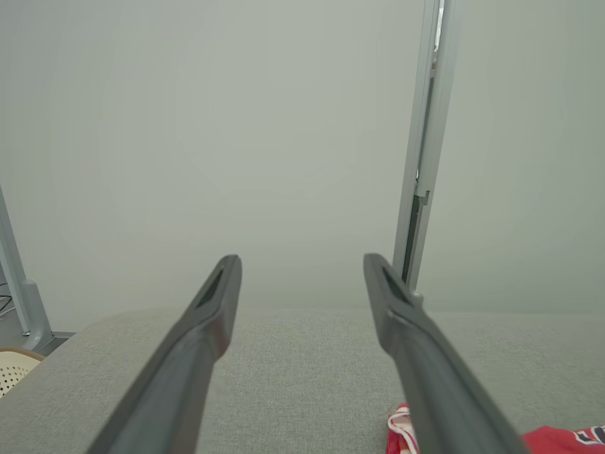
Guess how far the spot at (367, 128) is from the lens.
0.690 m

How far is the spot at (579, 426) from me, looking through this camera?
0.262 m

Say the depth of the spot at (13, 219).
0.785 m

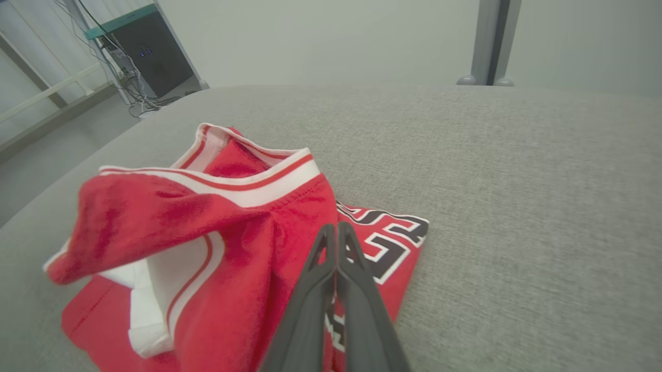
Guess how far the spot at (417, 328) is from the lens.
0.121 m

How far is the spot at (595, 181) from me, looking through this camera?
0.153 m

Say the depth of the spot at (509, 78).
0.510 m

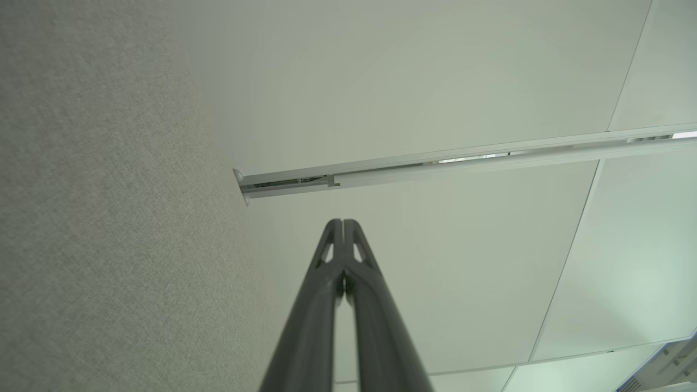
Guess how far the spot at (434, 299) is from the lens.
1.017 m

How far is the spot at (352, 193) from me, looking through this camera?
0.775 m

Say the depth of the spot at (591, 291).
1.057 m

